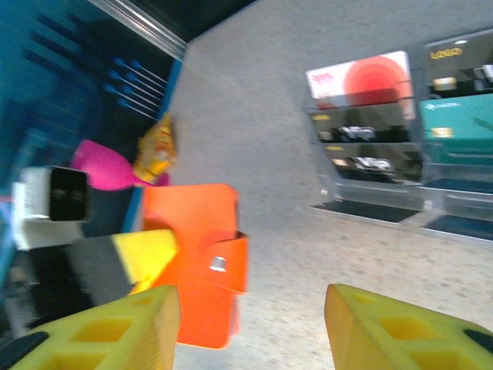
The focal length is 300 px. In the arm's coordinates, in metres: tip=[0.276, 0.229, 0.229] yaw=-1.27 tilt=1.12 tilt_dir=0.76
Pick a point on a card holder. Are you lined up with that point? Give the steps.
Card holder: pixel (196, 263)
Spot straight below the gripper: (442, 324)
Offset right in the image ≈ -0.098 m
Offset up in the image ≈ 0.037 m
Image right, in the arm's axes = (cos(yaw), sin(yaw)) = (cos(-1.27), sin(-1.27)) = (0.296, -0.955)
Image up, in the arm's axes = (-sin(yaw), cos(yaw)) = (0.955, 0.296)
Move = offset right × image right + offset up × image up = -0.098 × (0.296, -0.955) + 0.037 × (0.955, 0.296) = (0.006, 0.105) m
Target = tip + move = (0.276, 0.229) + (0.006, 0.105) = (0.282, 0.334) m
Length of the move = √(0.006² + 0.105²) = 0.105 m
Lined up (within 0.02 m)? 0.105 ≥ 0.02, so no
